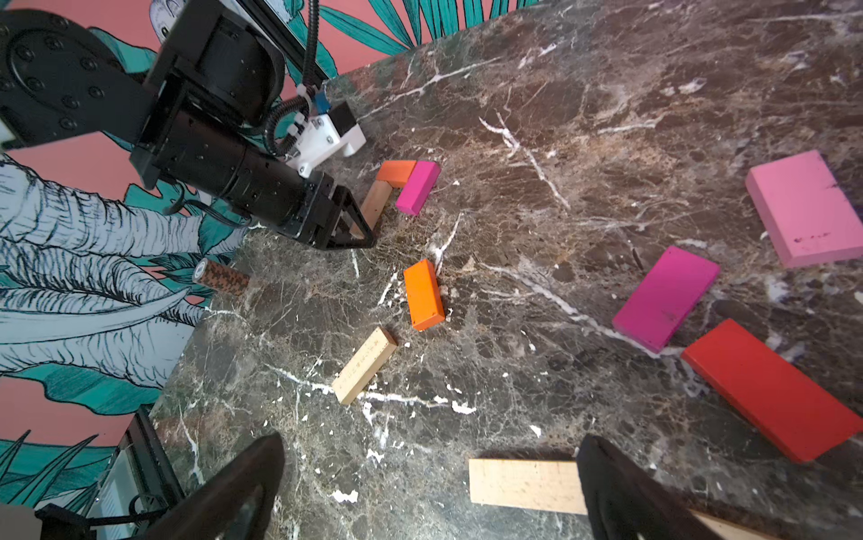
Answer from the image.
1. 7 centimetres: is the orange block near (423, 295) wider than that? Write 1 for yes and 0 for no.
0
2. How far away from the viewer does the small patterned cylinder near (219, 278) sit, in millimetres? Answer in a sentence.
The camera sees the small patterned cylinder near (219, 278) at a depth of 479 millimetres.
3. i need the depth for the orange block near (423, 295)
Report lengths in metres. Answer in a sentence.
The camera sees the orange block near (423, 295) at a depth of 0.290 metres.
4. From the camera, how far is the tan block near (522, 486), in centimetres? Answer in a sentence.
In camera coordinates, the tan block near (522, 486) has a depth of 19.2 centimetres.
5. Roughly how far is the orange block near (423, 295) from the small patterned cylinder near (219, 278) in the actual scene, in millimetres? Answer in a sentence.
Between the orange block near (423, 295) and the small patterned cylinder near (219, 278), the distance is 377 millimetres.
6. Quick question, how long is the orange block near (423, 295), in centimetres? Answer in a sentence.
Based on the photo, the length of the orange block near (423, 295) is estimated at 6.3 centimetres.
